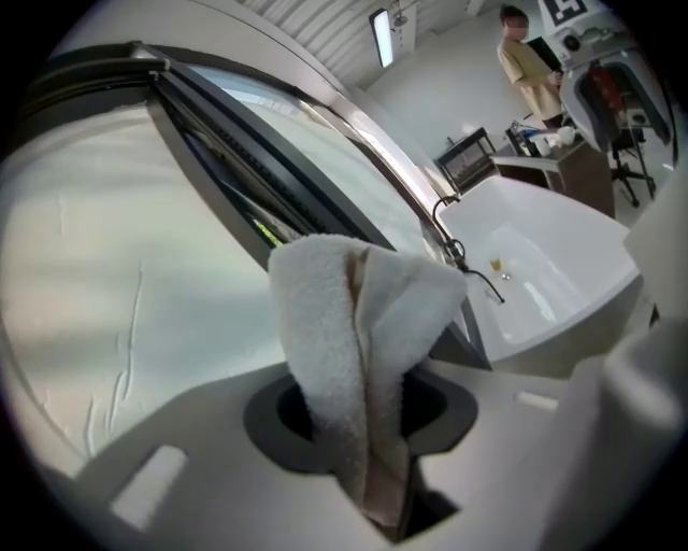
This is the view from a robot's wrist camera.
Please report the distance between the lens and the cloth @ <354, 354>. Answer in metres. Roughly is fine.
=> 0.07 m.
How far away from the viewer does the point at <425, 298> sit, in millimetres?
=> 82 mm.
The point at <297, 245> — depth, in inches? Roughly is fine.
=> 3 in.
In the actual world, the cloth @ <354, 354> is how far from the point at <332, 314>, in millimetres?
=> 21 mm.
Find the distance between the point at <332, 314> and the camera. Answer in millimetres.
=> 71 mm.
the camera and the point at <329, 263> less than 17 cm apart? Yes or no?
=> Yes.
